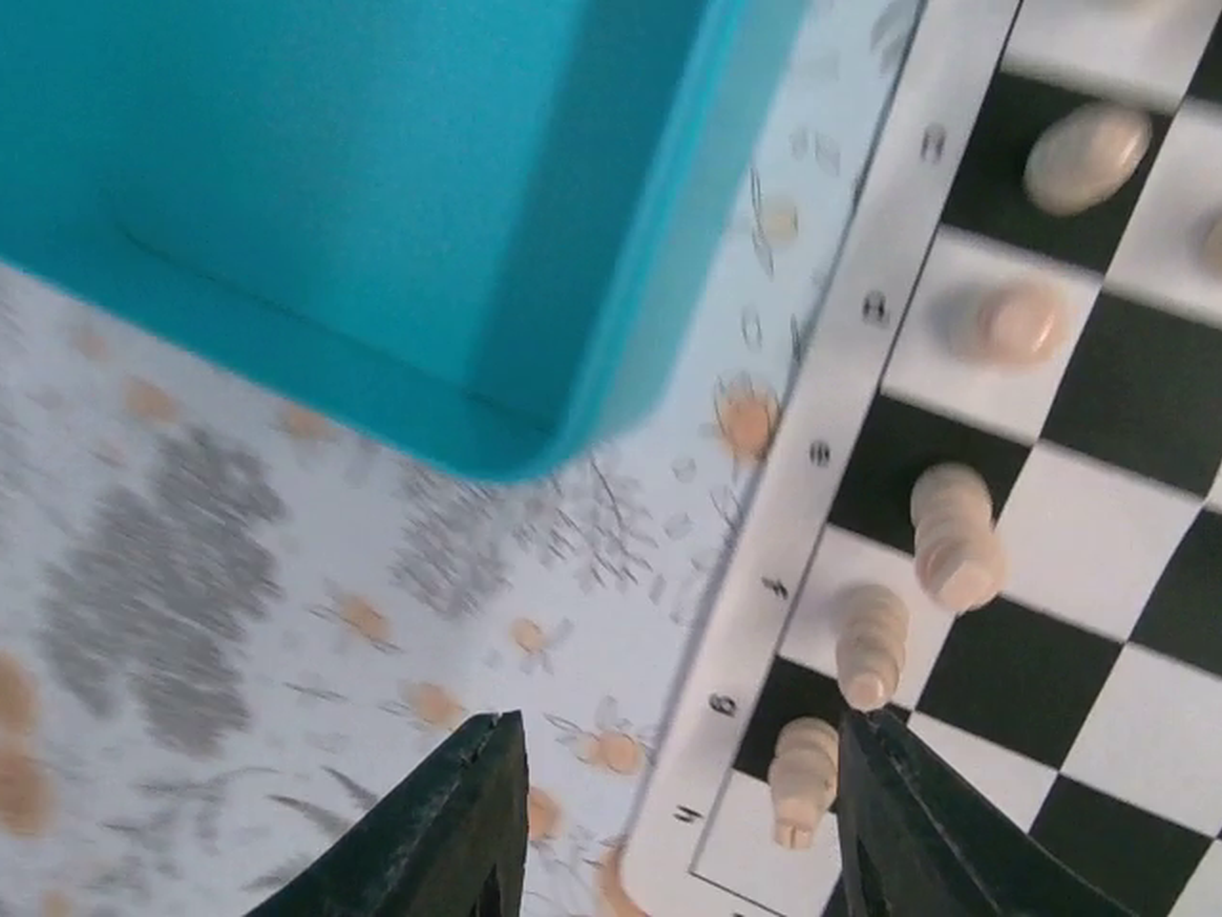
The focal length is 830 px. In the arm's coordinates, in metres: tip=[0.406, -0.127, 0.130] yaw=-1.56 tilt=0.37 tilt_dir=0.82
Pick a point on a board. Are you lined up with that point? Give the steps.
Board: at (1198, 705)
Going straight down, the gripper lands at: (809, 510)
Error right in the image ≈ 0.090 m
Error up in the image ≈ -0.043 m
Image right, in the arm's axes = (cos(yaw), sin(yaw)) = (cos(-1.56), sin(-1.56)) = (0.011, -1.000)
Image up, in the arm's axes = (-sin(yaw), cos(yaw)) = (1.000, 0.011)
Move = error right · image right + error up · image up = 0.090 · (0.011, -1.000) + (-0.043) · (1.000, 0.011) = (-0.042, -0.090) m
New position = tip + move = (0.406, -0.127) + (-0.042, -0.090) = (0.364, -0.217) m
Length of the move = √((-0.042)² + (-0.090)²) = 0.099 m
Lined up (within 0.02 m)? 0.099 ≥ 0.02, so no
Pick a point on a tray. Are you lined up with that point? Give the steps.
Tray: at (388, 195)
Going straight down, the gripper lands at: (809, 510)
Error right in the image ≈ -0.112 m
Error up in the image ≈ 0.081 m
Image right, in the arm's axes = (cos(yaw), sin(yaw)) = (cos(-1.56), sin(-1.56)) = (0.011, -1.000)
Image up, in the arm's axes = (-sin(yaw), cos(yaw)) = (1.000, 0.011)
Move = error right · image right + error up · image up = -0.112 · (0.011, -1.000) + 0.081 · (1.000, 0.011) = (0.080, 0.113) m
New position = tip + move = (0.406, -0.127) + (0.080, 0.113) = (0.486, -0.014) m
Length of the move = √(0.080² + 0.113²) = 0.138 m
Lined up (within 0.02 m)? 0.138 ≥ 0.02, so no
